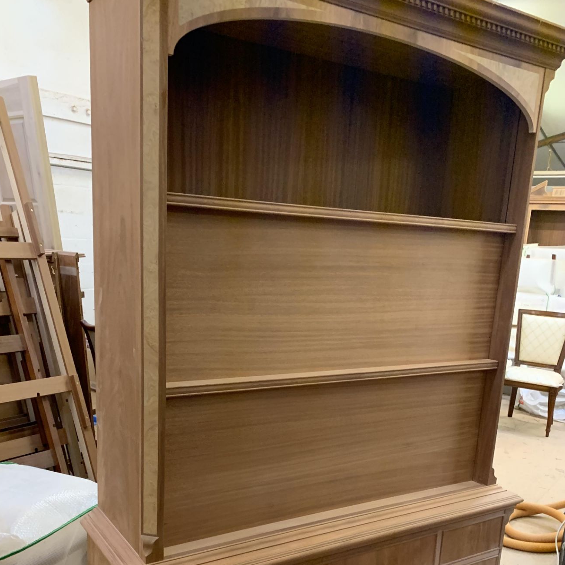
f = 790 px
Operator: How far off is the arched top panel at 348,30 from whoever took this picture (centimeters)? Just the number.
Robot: 285
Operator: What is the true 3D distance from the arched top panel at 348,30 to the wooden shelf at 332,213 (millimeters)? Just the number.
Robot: 646
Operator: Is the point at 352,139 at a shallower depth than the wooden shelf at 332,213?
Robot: no
